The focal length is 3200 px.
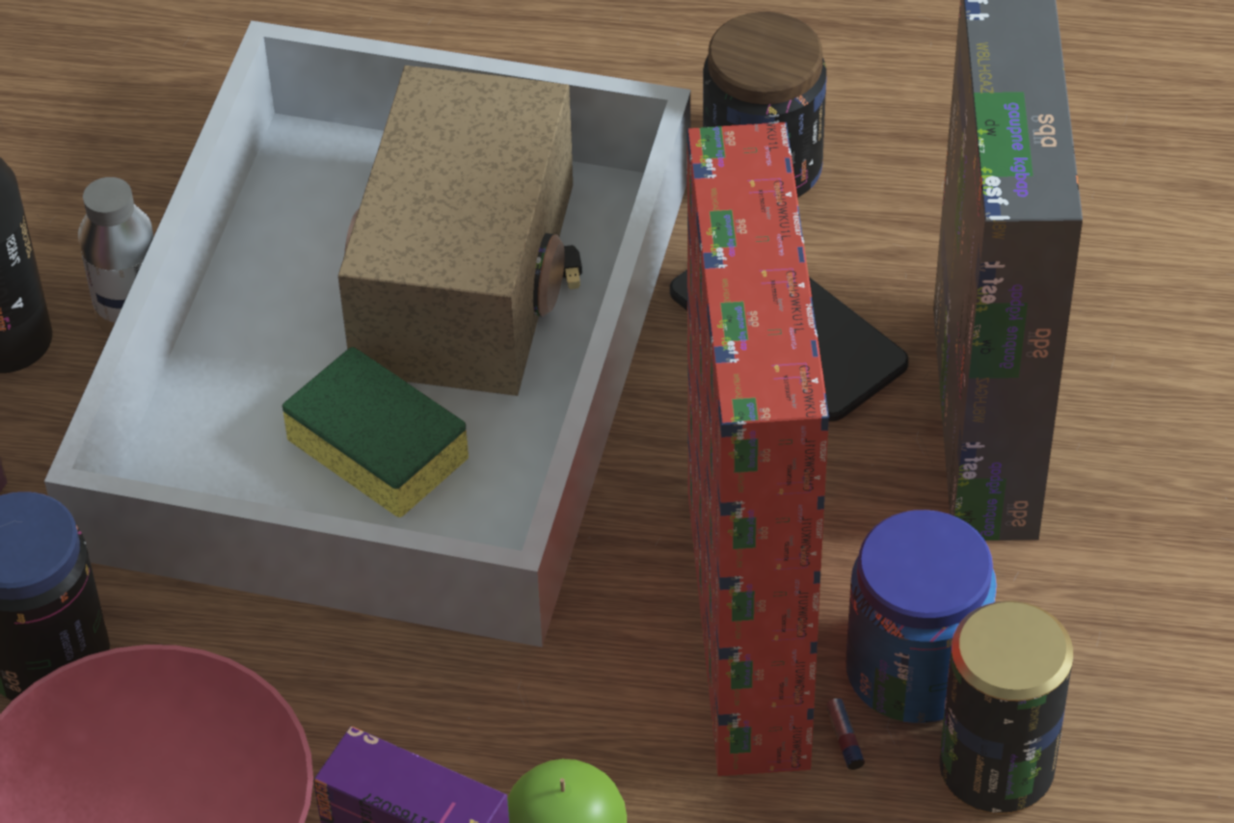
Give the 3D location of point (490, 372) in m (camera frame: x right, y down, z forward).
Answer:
(-0.079, -0.024, 1.998)

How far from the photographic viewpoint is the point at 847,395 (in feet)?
6.563

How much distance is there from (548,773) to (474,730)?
0.339ft

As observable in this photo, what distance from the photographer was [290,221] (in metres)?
2.111

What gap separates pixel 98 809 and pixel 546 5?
70.7 cm

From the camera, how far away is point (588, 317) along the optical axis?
2.053 metres

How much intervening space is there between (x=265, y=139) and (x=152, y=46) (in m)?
0.127

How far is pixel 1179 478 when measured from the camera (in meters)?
1.964

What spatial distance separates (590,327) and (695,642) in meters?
0.254

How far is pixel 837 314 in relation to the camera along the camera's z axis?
2043 millimetres

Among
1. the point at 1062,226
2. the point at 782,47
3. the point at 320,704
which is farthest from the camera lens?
the point at 782,47

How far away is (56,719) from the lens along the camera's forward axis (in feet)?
5.962

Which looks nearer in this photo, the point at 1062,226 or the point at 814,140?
the point at 1062,226

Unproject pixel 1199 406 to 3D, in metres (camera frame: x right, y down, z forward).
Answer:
(0.365, -0.003, 2.000)

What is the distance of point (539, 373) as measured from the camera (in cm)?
202.4

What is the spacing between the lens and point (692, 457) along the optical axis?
6.165ft

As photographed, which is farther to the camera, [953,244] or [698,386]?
[953,244]
